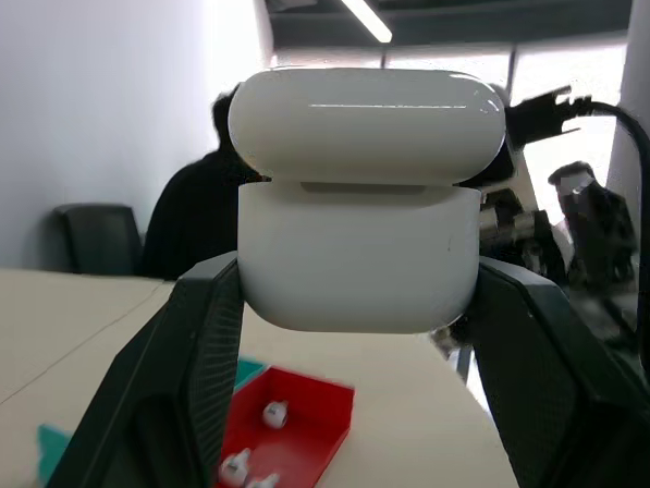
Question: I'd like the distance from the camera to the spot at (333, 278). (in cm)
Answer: Roughly 8.6 centimeters from the viewpoint.

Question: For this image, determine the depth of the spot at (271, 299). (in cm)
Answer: The depth is 8.8 centimeters.

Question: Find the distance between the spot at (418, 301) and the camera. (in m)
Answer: Close to 0.085 meters.

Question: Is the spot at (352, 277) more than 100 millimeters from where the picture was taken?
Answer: No

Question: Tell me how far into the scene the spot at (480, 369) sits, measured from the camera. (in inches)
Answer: It's 3.4 inches away.

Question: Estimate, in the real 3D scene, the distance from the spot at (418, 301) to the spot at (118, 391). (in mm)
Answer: It's about 55 millimeters.

